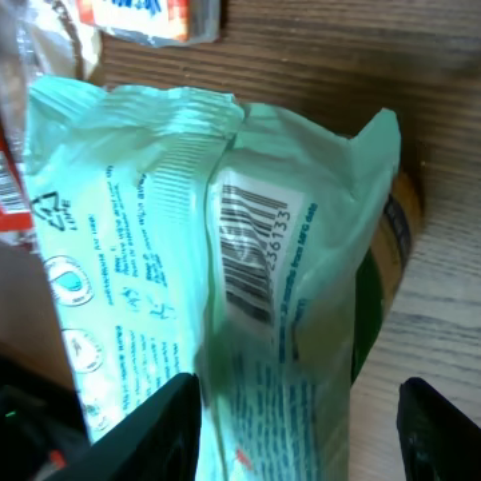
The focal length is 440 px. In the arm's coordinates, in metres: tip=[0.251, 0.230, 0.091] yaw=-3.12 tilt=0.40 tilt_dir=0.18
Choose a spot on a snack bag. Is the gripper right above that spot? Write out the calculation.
Snack bag: pixel (207, 202)
Spot straight below the gripper: (302, 397)
Offset right in the image ≈ -0.015 m
Offset up in the image ≈ 0.046 m
Image right, in the arm's axes = (cos(yaw), sin(yaw)) = (cos(-3.12), sin(-3.12)) = (-1.000, -0.022)
Image up, in the arm's axes = (-sin(yaw), cos(yaw)) = (0.022, -1.000)
Move = offset right × image right + offset up × image up = -0.015 × (-1.000, -0.022) + 0.046 × (0.022, -1.000) = (0.016, -0.046) m
Goal = tip + move = (0.251, 0.230) + (0.016, -0.046) = (0.267, 0.184) m
Length of the move = √(0.016² + (-0.046)²) = 0.049 m
Lined up (within 0.02 m)? 0.049 ≥ 0.02, so no
